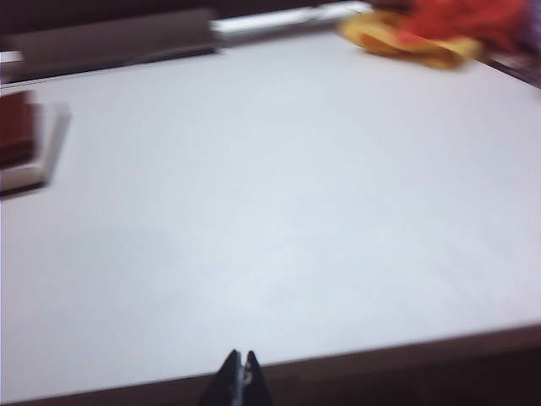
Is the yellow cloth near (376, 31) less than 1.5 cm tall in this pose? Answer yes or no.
No

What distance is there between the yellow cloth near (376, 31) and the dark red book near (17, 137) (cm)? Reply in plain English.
Best guess: 49.8 cm.

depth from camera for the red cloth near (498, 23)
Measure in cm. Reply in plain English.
The camera is 52.0 cm from the red cloth near (498, 23).

